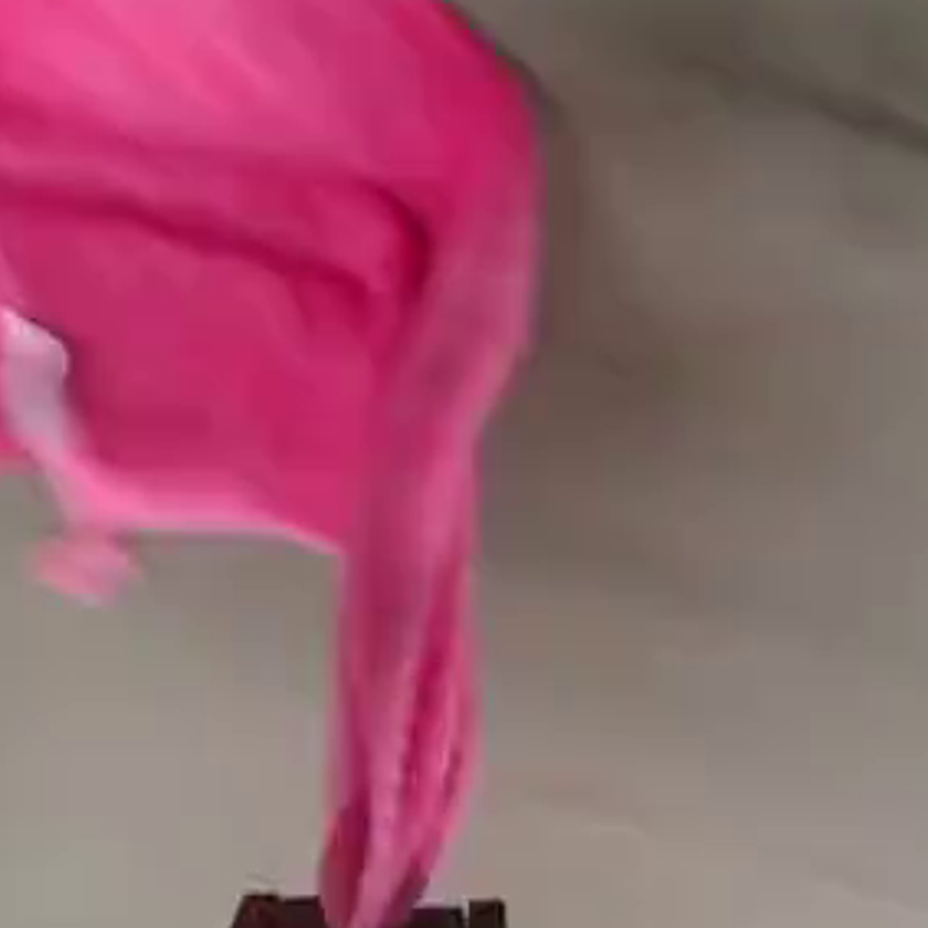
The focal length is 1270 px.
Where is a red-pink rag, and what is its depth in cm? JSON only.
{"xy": [175, 178], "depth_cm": 29.8}
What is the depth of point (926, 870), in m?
0.409
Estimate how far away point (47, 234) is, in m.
0.307
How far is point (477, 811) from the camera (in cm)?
40.9
